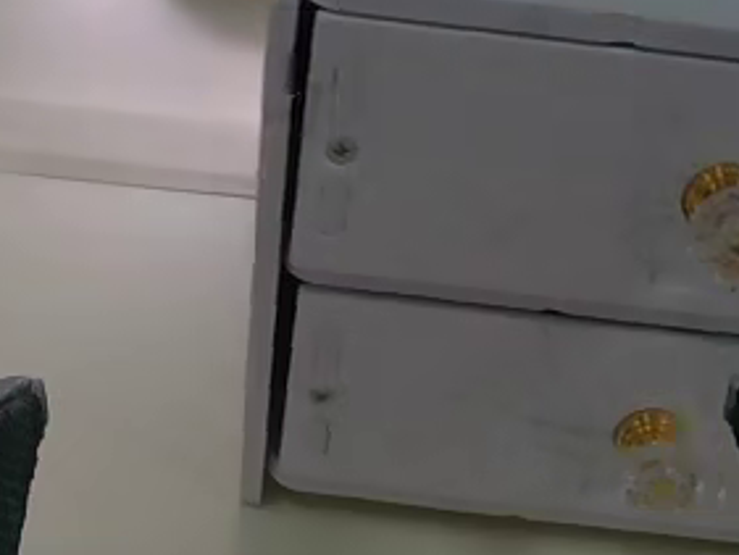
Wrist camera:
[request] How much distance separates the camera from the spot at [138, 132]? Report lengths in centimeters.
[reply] It's about 38.7 cm away.
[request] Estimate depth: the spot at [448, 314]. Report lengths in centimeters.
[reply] Depth: 19.6 cm.
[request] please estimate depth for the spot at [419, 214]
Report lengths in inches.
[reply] Looks like 7.3 in.
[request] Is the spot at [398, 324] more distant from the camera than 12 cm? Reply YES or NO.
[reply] YES
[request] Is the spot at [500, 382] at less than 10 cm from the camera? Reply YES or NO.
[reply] NO
